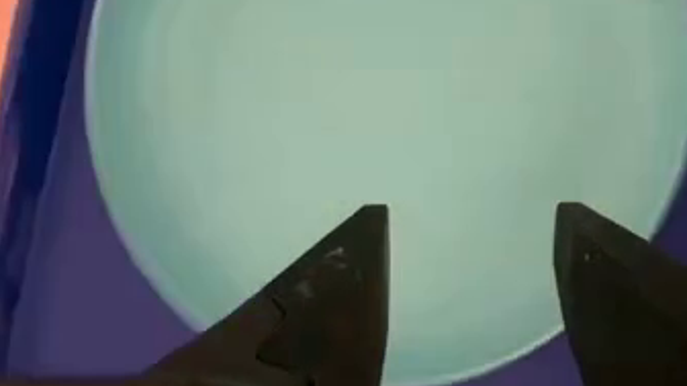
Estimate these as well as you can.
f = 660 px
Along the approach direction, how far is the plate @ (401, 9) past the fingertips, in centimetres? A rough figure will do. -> 19 centimetres.
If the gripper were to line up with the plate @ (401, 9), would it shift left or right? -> Left.
